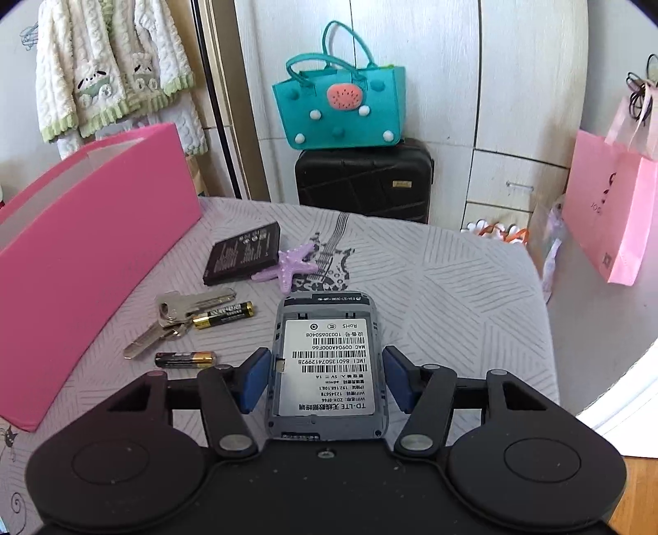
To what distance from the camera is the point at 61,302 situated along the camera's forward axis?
6.41 inches

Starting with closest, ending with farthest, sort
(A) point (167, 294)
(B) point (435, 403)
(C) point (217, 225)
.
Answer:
1. (B) point (435, 403)
2. (A) point (167, 294)
3. (C) point (217, 225)

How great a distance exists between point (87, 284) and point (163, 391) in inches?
7.03

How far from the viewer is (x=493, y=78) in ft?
1.99

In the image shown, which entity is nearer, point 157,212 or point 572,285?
point 157,212

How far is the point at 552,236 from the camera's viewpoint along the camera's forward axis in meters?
0.74

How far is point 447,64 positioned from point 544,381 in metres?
0.84

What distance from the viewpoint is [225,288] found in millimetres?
222

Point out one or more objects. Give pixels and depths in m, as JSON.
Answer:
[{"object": "flat black battery", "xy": [244, 253], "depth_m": 0.232}, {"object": "bed", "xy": [452, 288], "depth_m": 0.206}, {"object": "purple starfish", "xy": [294, 266], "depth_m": 0.223}]

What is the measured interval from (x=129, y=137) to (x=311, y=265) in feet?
0.84

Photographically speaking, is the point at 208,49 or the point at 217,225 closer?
the point at 217,225

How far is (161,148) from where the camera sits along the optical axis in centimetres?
22.8

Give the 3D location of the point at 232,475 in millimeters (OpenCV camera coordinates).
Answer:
(-17, 36, 47)

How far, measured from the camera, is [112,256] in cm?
20.5

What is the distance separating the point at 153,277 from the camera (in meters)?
0.24

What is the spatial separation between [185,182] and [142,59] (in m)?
0.91

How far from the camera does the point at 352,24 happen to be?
610 mm

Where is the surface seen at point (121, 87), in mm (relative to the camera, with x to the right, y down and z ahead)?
(-635, -619, 645)
